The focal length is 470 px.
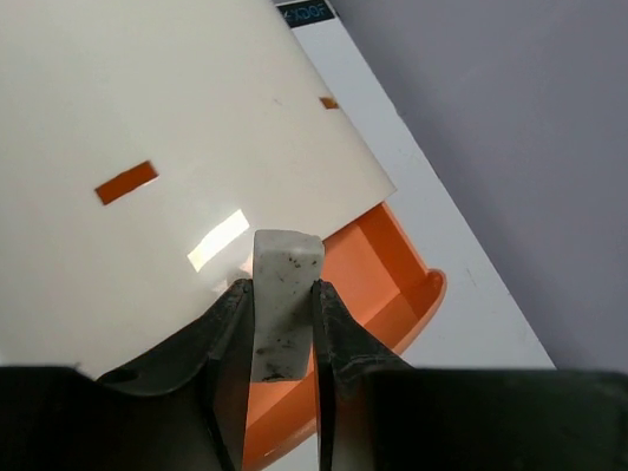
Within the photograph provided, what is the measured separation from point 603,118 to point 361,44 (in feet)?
1.117

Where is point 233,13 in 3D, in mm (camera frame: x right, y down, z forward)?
(-37, -100, 208)

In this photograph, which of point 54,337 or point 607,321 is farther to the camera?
point 607,321

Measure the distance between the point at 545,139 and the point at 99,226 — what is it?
577 millimetres

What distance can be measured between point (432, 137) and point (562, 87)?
0.606 feet

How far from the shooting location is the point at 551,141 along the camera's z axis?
0.588 metres

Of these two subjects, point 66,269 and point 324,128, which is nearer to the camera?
point 66,269

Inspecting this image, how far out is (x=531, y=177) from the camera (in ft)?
2.050

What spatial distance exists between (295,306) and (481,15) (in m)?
0.569

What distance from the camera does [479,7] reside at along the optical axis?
1.889 ft

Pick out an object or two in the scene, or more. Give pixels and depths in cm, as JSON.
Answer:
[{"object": "pale eraser", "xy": [287, 261], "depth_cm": 13.3}]

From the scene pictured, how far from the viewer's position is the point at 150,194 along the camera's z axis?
0.554 feet

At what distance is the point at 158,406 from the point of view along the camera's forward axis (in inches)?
2.10

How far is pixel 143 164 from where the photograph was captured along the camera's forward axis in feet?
0.556

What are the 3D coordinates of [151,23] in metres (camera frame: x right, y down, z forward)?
(-0.064, -0.084, 0.181)

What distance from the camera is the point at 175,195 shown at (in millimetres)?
171

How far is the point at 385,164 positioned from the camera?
0.607m

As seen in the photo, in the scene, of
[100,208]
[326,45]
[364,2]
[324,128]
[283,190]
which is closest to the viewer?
[100,208]
